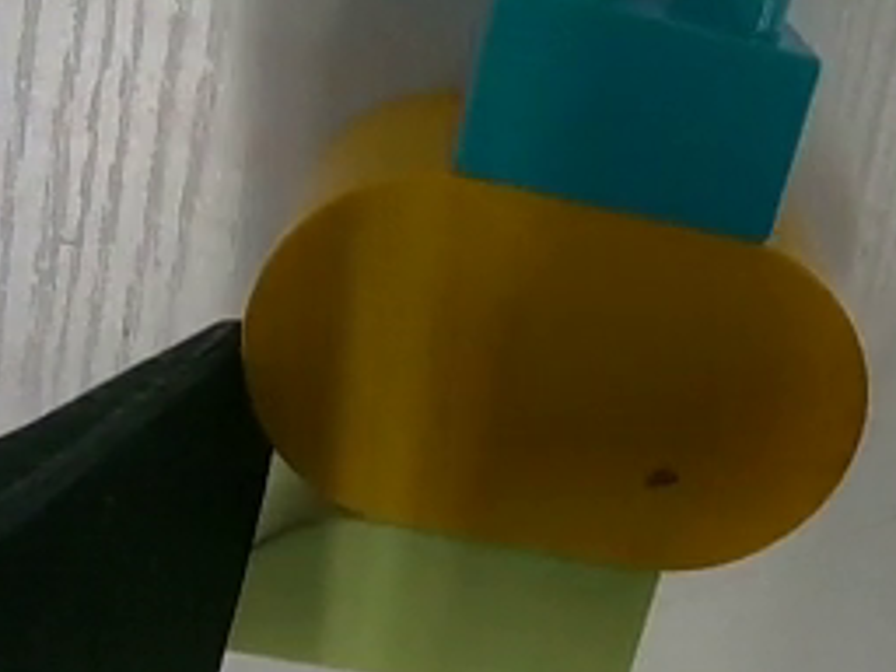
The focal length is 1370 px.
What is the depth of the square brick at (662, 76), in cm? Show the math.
True size ≈ 3.1 cm
Edge pixels: (484, 32), (807, 113)
Size in the image = √((807 − 484)² + (113 − 32)²) = 333 px
Depth = focal length × true size / size in the image = 1370 × 3.1 / 333 = 12.8 cm
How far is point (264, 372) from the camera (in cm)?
13.2
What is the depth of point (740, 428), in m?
0.140
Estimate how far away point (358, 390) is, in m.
0.134
